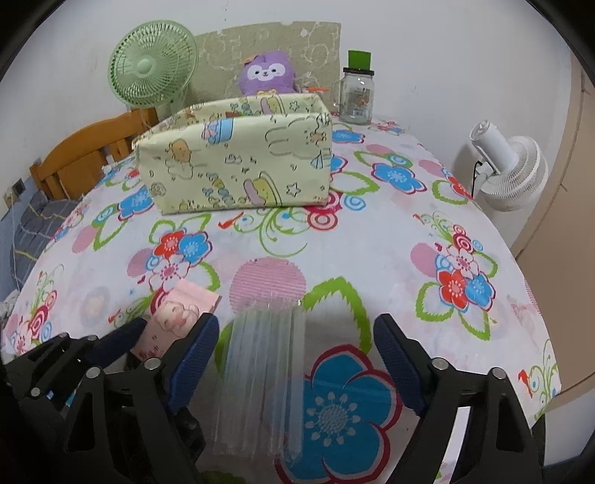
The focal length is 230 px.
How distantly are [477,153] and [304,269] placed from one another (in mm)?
847

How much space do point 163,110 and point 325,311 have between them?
0.766 meters

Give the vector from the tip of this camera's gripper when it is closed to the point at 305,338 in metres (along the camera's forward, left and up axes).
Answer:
(0.013, -0.005, -0.018)

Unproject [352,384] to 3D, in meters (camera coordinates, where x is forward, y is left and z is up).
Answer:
(0.120, -0.034, -0.078)

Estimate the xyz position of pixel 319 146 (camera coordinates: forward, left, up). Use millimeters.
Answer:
(181, -21, 94)

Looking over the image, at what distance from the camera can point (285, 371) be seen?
0.419ft

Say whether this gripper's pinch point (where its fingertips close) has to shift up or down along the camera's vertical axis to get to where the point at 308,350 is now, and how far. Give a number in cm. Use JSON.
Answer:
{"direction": "down", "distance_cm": 2.4}

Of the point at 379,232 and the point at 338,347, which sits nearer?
the point at 338,347

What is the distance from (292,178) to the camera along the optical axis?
20.5cm

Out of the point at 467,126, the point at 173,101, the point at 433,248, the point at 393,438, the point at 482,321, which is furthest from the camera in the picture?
the point at 467,126

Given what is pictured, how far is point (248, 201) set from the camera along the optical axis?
0.223m

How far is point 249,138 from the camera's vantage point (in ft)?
0.563

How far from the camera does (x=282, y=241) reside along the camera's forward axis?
20.3 cm

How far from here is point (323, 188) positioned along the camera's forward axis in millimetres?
213

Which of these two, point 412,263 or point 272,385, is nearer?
point 272,385

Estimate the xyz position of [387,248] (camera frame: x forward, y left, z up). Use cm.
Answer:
(19.3, -8.2, 0.6)

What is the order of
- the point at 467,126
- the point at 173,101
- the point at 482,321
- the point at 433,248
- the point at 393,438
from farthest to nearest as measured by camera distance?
1. the point at 467,126
2. the point at 173,101
3. the point at 433,248
4. the point at 482,321
5. the point at 393,438

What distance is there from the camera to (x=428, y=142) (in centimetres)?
58.7

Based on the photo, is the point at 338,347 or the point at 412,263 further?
the point at 412,263

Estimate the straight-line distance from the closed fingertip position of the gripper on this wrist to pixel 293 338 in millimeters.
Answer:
22

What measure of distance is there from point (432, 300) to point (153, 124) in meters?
0.807

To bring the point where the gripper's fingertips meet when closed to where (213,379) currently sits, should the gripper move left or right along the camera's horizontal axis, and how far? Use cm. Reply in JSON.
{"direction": "left", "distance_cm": 5.3}

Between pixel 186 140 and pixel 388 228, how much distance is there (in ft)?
0.673

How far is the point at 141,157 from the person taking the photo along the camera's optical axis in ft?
0.570

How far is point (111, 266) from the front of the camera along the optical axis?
0.189 m

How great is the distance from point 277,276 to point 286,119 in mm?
127

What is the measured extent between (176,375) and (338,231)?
17.8 cm
